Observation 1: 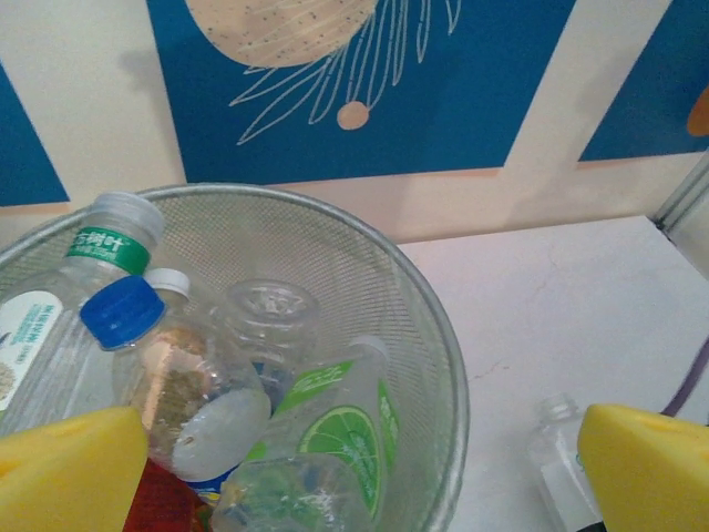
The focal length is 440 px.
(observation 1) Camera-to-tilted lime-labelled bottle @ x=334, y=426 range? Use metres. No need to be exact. Approximately 0.20 m.
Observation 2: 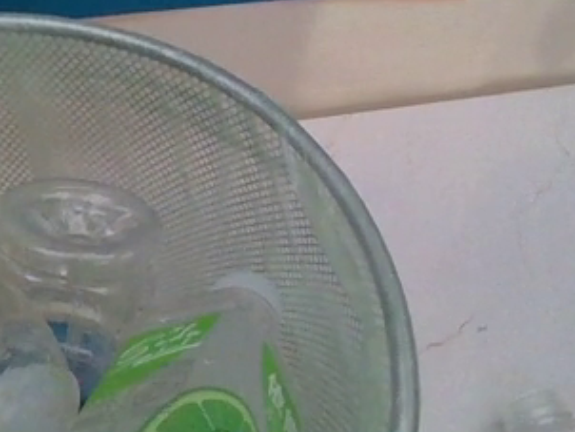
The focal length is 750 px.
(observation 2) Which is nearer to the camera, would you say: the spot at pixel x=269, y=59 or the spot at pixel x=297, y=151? The spot at pixel x=297, y=151.
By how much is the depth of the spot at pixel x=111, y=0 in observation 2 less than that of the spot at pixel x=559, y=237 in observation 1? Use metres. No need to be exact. 0.21 m.
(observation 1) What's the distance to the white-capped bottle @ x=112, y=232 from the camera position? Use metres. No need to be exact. Approximately 0.22 m.
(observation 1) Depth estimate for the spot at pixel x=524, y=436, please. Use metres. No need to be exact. Approximately 0.49 m.
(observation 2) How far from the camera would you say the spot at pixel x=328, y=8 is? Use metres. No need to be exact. Approximately 0.58 m.
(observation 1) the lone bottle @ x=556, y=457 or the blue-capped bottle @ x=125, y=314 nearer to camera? The blue-capped bottle.
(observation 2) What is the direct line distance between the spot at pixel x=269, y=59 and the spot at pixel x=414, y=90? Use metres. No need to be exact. Approximately 0.16 m.
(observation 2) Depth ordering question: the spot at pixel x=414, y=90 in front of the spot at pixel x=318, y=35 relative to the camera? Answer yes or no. No.
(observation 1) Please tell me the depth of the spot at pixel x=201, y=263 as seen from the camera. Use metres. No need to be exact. Approximately 0.33 m.
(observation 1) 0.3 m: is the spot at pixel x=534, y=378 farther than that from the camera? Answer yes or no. Yes.
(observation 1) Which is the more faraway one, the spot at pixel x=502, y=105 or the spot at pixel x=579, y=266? The spot at pixel x=579, y=266.
